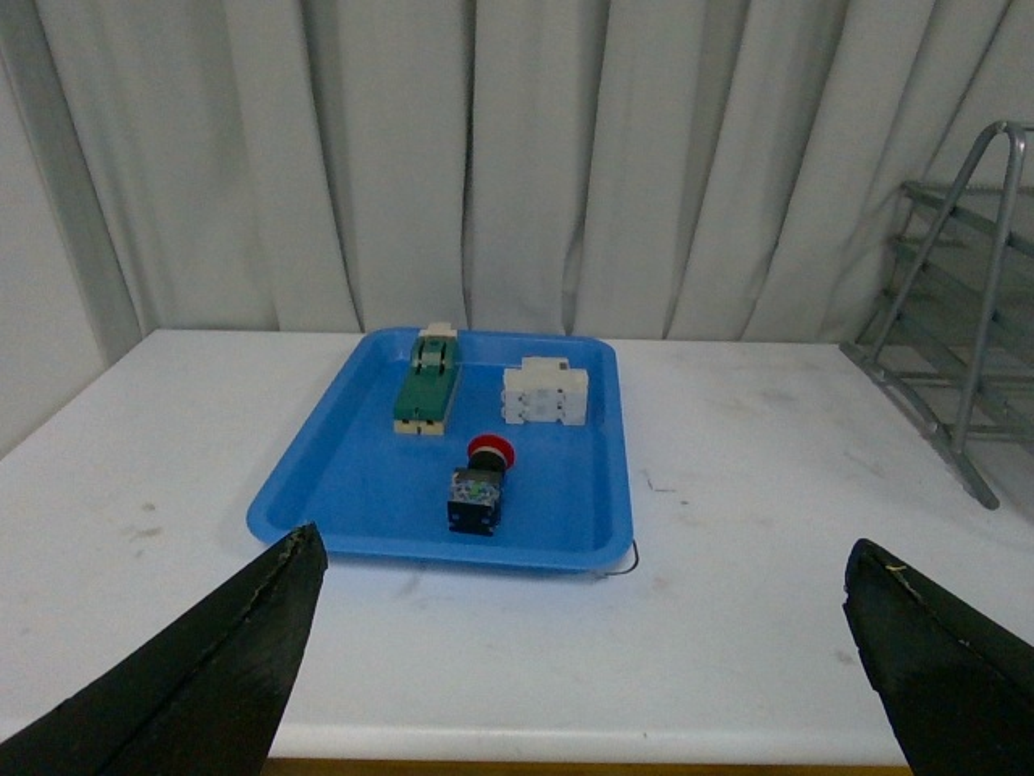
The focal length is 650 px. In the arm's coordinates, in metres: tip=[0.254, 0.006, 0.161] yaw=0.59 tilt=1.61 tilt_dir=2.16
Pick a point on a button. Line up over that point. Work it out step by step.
Button: at (480, 482)
Spot straight below the gripper: below the picture
Error right in the picture ≈ -0.029 m
Error up in the picture ≈ 0.303 m
Picture right, in the arm's axes = (cos(yaw), sin(yaw)) = (cos(0.59), sin(0.59)) = (0.831, 0.556)
Picture up, in the arm's axes = (-sin(yaw), cos(yaw)) = (-0.556, 0.831)
Move = error right * picture right + error up * picture up = -0.029 * (0.831, 0.556) + 0.303 * (-0.556, 0.831) = (-0.193, 0.236) m
Goal = tip + move = (0.254, 0.006) + (-0.193, 0.236) = (0.061, 0.242) m
Distance to move = sqrt((-0.193)^2 + 0.236^2) = 0.305 m
Already lined up (within 0.02 m)? 0.305 >= 0.02, so no
